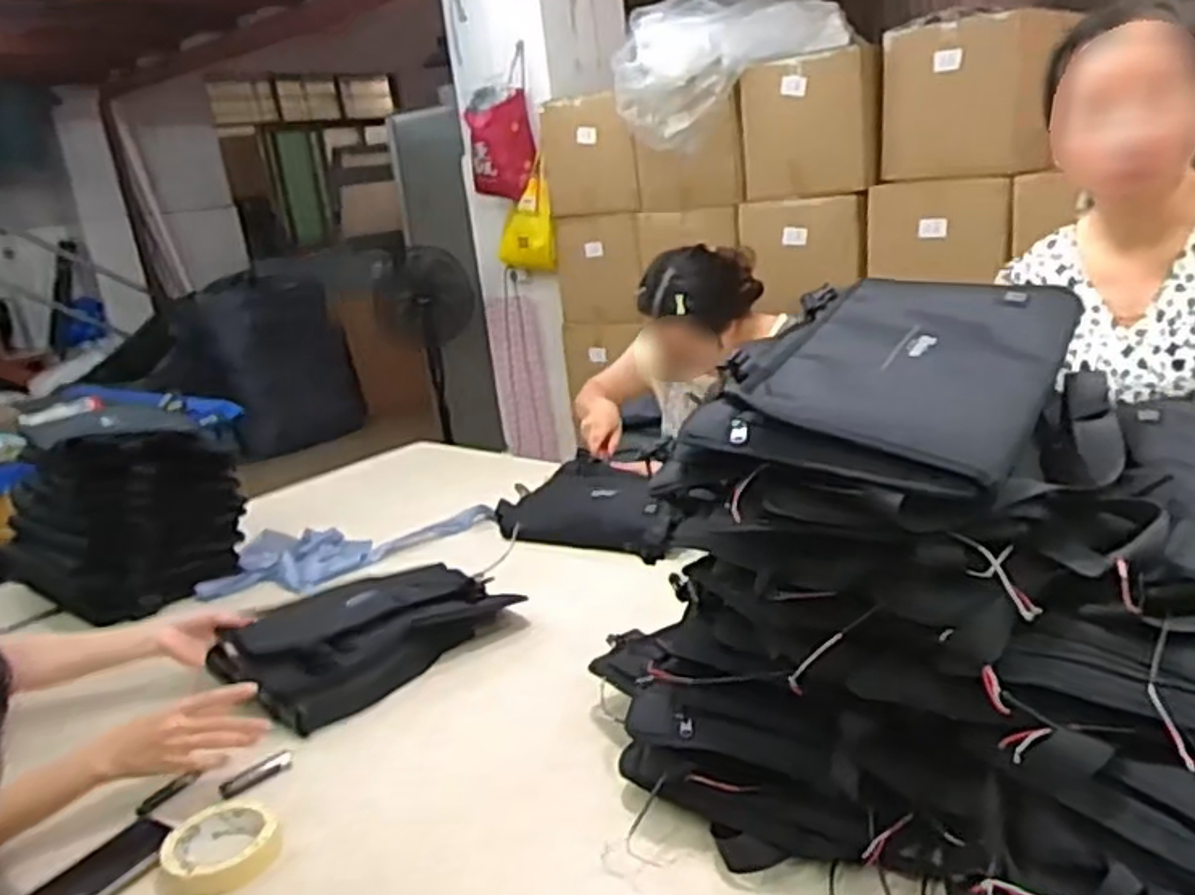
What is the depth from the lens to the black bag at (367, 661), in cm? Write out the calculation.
Opposite edges: (266, 714), (524, 597)
Real span parallel to the image plane ≈ 37.0 cm
Span in pixels = √((524 - 266)² + (714 - 597)²) = 283 px
Focal length ≈ 920 px
Distance from the camera = focal length · real span / span in pixels = 920 · 37.0 / 283 = 120.3 cm
